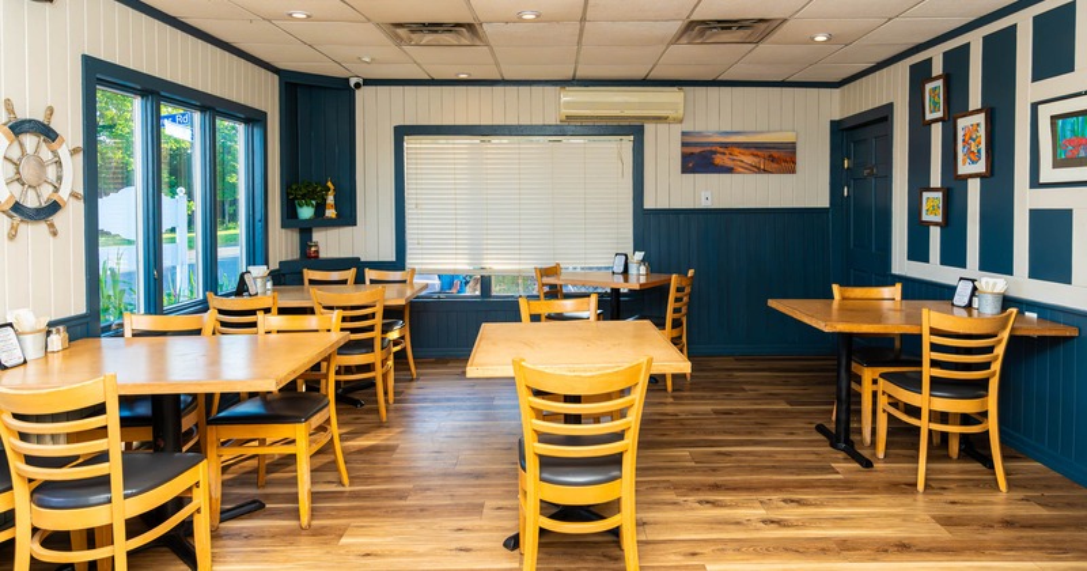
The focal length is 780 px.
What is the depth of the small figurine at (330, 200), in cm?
721.1
